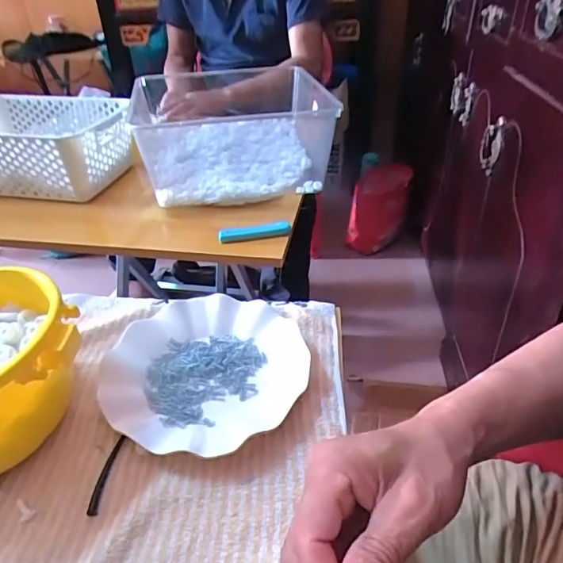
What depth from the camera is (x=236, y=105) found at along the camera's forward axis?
3.951ft

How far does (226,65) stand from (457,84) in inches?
24.24

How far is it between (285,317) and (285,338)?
3.0cm

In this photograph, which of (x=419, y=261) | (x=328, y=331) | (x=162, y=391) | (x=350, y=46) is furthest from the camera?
(x=350, y=46)

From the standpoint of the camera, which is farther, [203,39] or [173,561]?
[203,39]

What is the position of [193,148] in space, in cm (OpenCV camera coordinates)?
(-15.6, -23.4, 82.8)

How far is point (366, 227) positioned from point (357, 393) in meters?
0.64

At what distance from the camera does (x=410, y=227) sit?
1.57 meters

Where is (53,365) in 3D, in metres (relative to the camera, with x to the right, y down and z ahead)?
(-0.167, 0.061, 0.344)

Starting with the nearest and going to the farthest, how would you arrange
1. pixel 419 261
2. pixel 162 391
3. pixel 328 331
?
pixel 162 391
pixel 328 331
pixel 419 261

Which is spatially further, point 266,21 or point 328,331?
point 266,21

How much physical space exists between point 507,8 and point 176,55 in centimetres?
85.6

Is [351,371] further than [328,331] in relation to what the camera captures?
Yes

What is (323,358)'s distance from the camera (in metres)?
0.46

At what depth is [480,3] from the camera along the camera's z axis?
1011 millimetres

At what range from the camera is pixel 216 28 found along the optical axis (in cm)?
117.8

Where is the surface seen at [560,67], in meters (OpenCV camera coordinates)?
(0.328, -0.251, 0.552)

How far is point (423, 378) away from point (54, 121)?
0.94 m

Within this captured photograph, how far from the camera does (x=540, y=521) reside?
380mm

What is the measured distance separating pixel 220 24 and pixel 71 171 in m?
0.67

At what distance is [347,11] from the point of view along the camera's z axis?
5.149 feet

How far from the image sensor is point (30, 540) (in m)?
0.32

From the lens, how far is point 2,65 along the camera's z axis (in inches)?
72.24
